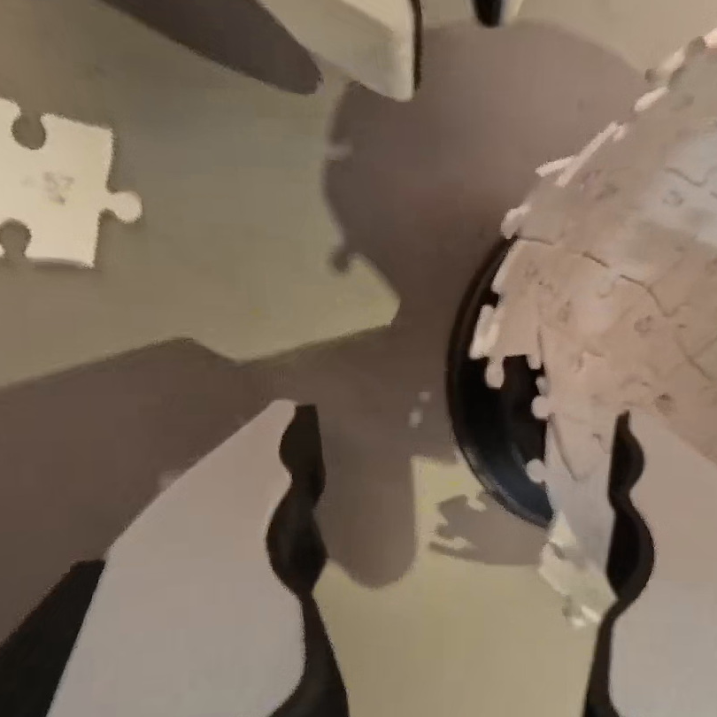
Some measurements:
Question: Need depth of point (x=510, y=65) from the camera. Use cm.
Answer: Around 17.8 centimetres.

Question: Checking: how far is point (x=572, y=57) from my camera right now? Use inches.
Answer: Roughly 7.2 inches.

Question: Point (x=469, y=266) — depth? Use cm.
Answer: Roughly 17.9 centimetres.

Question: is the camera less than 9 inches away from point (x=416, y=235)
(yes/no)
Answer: Yes

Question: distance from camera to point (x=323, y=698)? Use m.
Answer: Somewhere near 0.070 metres.

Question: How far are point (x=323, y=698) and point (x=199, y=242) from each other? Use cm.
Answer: That's roughly 11.3 centimetres.

